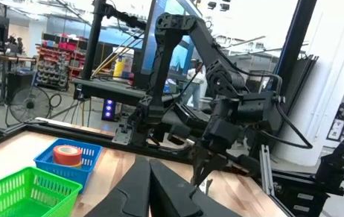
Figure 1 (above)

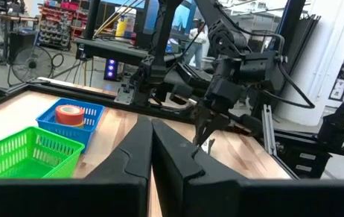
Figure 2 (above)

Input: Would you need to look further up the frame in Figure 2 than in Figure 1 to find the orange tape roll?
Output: yes
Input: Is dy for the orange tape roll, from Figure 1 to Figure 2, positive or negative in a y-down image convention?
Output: negative
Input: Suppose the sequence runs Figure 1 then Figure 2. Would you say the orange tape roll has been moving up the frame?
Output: yes
